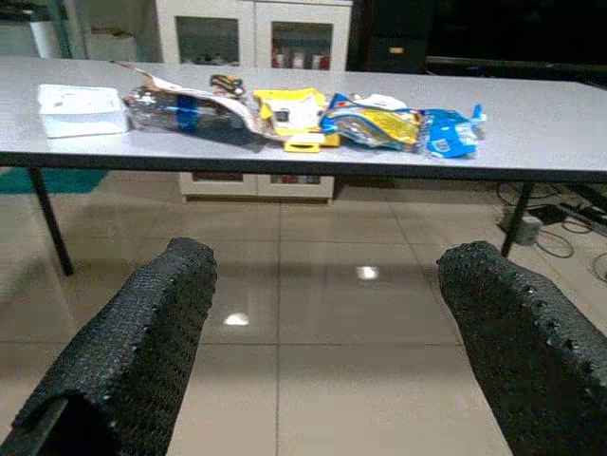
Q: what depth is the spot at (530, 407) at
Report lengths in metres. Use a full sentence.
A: The estimated depth of the spot at (530, 407) from the camera is 0.069 m.
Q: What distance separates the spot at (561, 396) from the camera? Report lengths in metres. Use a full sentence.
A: The distance from the camera to the spot at (561, 396) comes out to 0.062 m.
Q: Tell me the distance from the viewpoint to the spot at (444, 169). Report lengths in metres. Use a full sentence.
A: Along the camera's viewing axis, the spot at (444, 169) is 0.481 m out.
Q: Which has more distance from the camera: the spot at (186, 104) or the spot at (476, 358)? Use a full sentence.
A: Seen from the camera, of the spot at (476, 358) and the spot at (186, 104) the further one is the spot at (186, 104).
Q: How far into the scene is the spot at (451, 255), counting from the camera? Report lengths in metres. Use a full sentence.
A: Along the camera's viewing axis, the spot at (451, 255) is 0.098 m out.
